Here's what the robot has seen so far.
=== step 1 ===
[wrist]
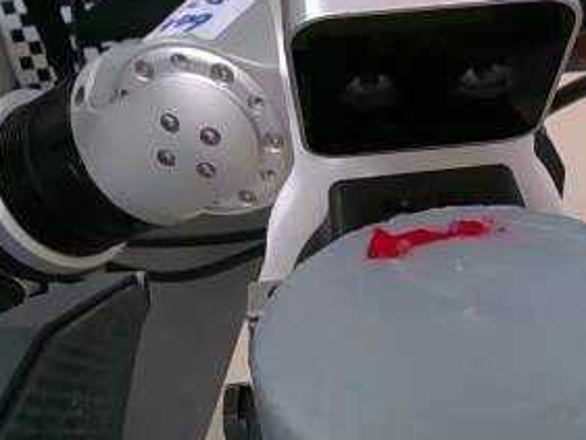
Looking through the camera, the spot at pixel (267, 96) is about 22.3 centimetres away.
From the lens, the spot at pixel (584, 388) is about 6.9 centimetres away.
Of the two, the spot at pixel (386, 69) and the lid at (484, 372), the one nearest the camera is the lid at (484, 372).
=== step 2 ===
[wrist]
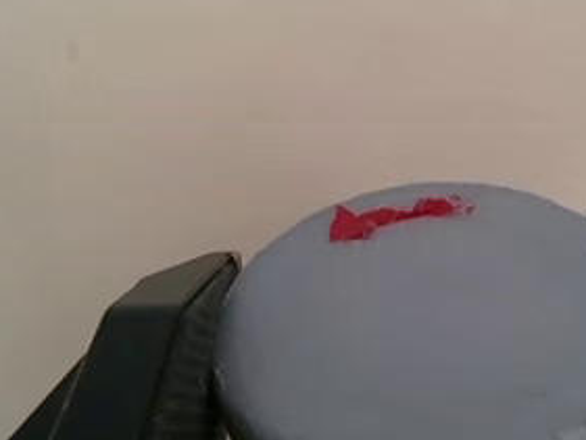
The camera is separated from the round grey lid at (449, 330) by 7.8 centimetres.
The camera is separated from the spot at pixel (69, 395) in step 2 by 7.0 centimetres.
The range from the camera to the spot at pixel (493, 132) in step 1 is 13.8 centimetres.
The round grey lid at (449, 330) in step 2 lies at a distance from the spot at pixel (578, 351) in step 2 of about 1.2 centimetres.
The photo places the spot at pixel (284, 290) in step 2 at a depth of 8.8 centimetres.
